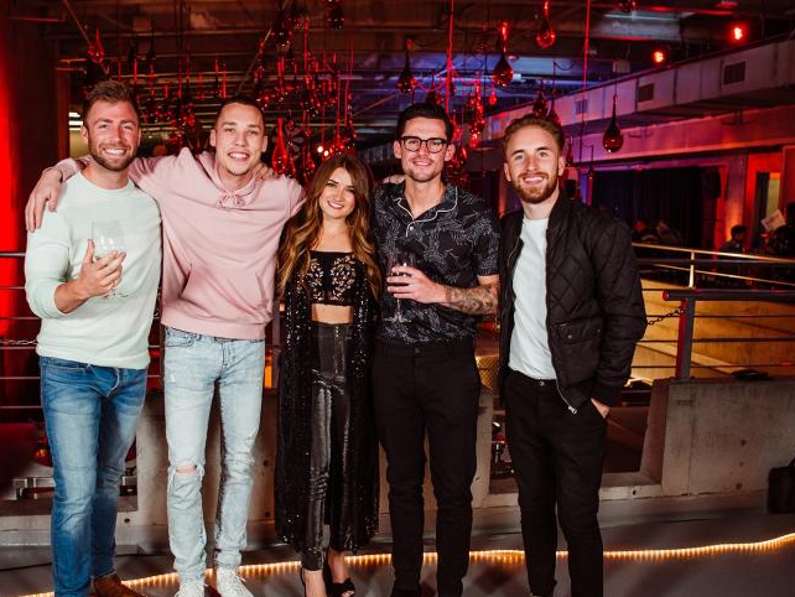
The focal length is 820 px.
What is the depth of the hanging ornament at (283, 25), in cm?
582.8
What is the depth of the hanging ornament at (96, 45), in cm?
784.4
